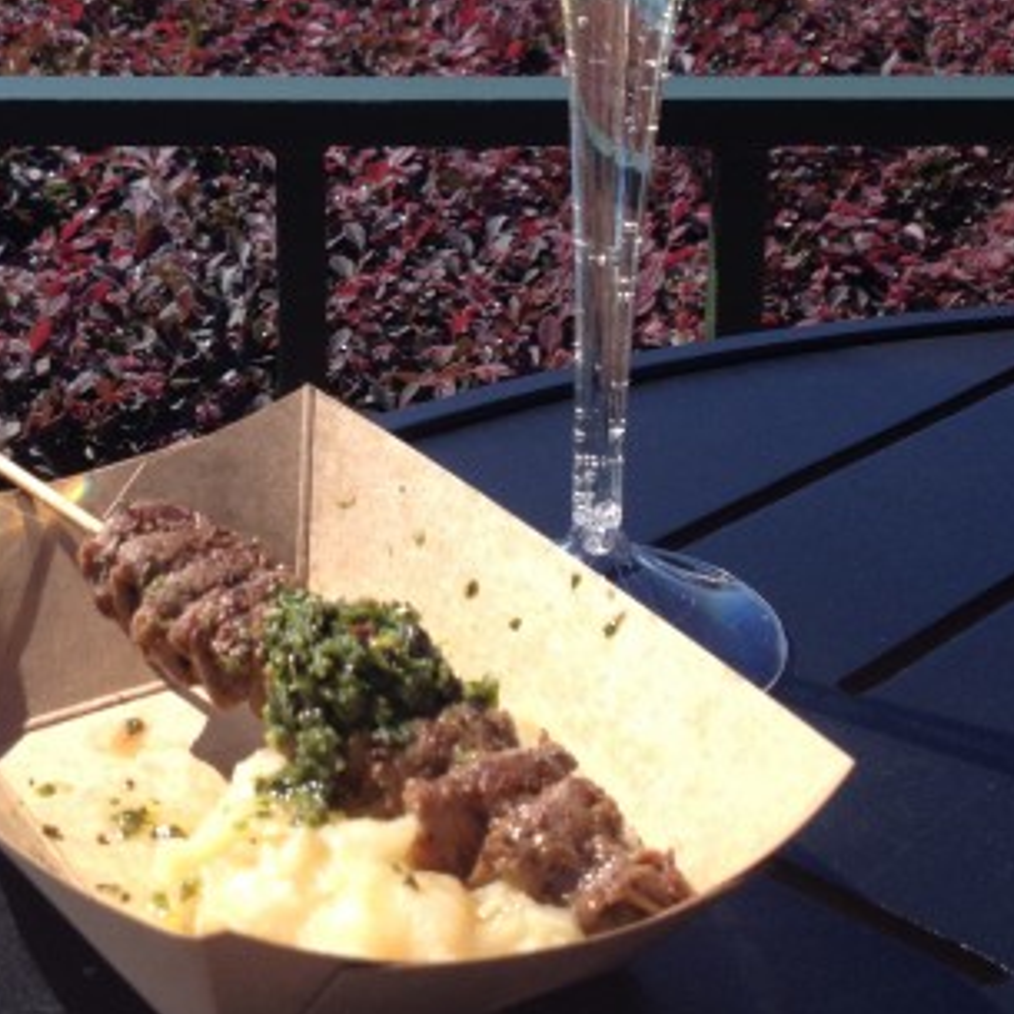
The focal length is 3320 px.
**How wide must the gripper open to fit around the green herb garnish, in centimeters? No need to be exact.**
The green herb garnish: about 3 centimetres.

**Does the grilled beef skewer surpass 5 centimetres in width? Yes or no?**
no

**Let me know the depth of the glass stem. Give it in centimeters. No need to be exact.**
Around 53 centimetres.

